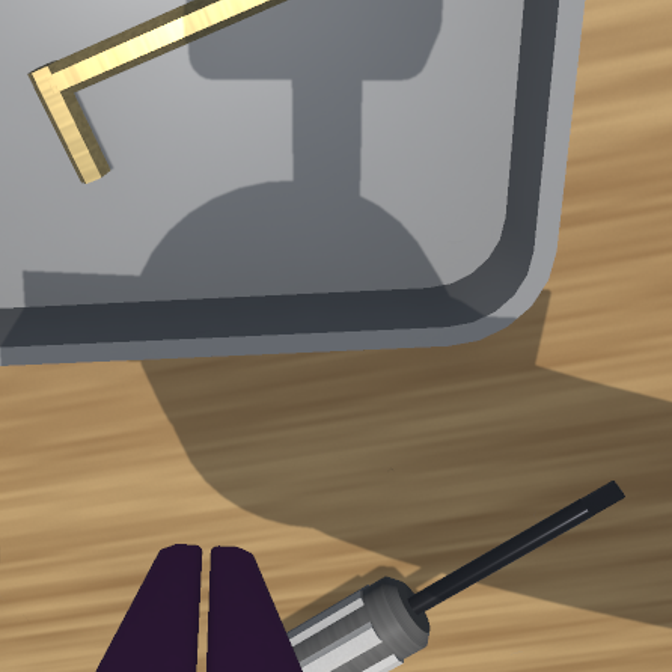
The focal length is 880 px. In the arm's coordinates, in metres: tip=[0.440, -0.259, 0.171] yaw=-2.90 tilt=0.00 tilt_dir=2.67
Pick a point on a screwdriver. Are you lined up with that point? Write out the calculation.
Screwdriver: pixel (398, 613)
Where the gripper would land: (220, 210)
Gap right in the image ≈ 0.055 m
Gap up in the image ≈ -0.111 m
Image right, in the arm's axes = (cos(yaw), sin(yaw)) = (cos(-2.90), sin(-2.90)) = (-0.971, -0.239)
Image up, in the arm's axes = (-sin(yaw), cos(yaw)) = (0.239, -0.971)
Move = gap right · image right + gap up · image up = 0.055 · (-0.971, -0.239) + (-0.111) · (0.239, -0.971) = (-0.080, 0.095) m
Target = tip + move = (0.440, -0.259) + (-0.080, 0.095) = (0.360, -0.164) m
Length of the move = √((-0.080)² + 0.095²) = 0.124 m
Lined up (within 0.02 m)? 0.124 ≥ 0.02, so no
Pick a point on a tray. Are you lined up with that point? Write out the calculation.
Tray: pixel (216, 146)
Where the gripper would land: (220, 210)
Gap right in the image ≈ -0.001 m
Gap up in the image ≈ 0.016 m
Image right, in the arm's axes = (cos(yaw), sin(yaw)) = (cos(-2.90), sin(-2.90)) = (-0.971, -0.239)
Image up, in the arm's axes = (-sin(yaw), cos(yaw)) = (0.239, -0.971)
Move = gap right · image right + gap up · image up = -0.001 · (-0.971, -0.239) + 0.016 · (0.239, -0.971) = (0.005, -0.015) m
Target = tip + move = (0.440, -0.259) + (0.005, -0.015) = (0.445, -0.274) m
Length of the move = √(0.005² + (-0.015)²) = 0.016 m
Lined up (within 0.02 m)? 0.016 < 0.02, so yes
